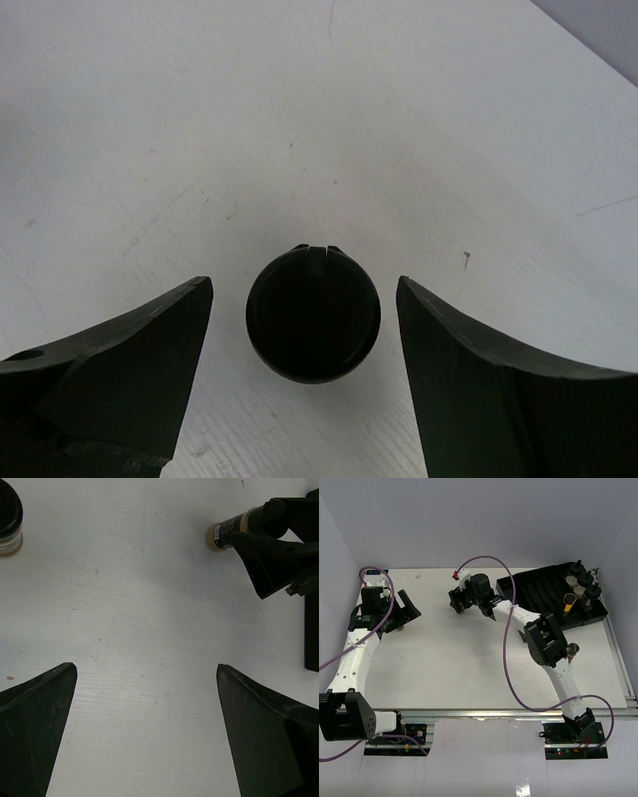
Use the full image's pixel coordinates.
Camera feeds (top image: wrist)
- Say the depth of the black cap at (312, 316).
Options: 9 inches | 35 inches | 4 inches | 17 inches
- 4 inches
